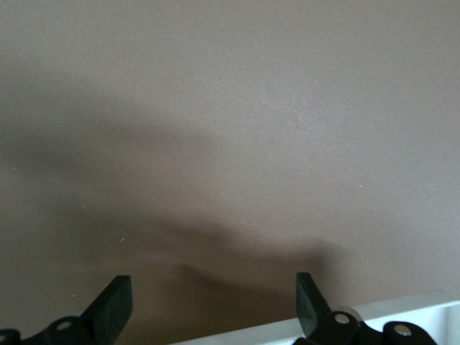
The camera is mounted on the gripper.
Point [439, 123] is 0.0 centimetres above the table.
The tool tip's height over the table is 3.8 centimetres.
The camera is 18.6 centimetres above the table.
